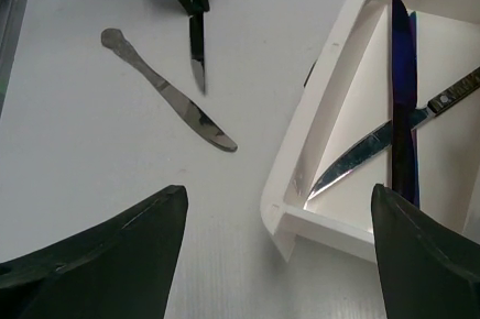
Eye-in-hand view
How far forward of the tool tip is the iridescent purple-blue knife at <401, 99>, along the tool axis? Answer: Close to 163 mm.
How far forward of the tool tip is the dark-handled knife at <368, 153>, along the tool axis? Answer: Close to 121 mm.
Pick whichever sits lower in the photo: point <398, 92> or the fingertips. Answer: The fingertips are lower in the photo.
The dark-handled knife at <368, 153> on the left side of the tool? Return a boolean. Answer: False
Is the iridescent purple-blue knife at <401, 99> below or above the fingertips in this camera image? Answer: In the camera image, the iridescent purple-blue knife at <401, 99> is above the fingertips.
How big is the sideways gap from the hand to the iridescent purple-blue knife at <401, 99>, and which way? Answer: I'd say 87 mm to the right.
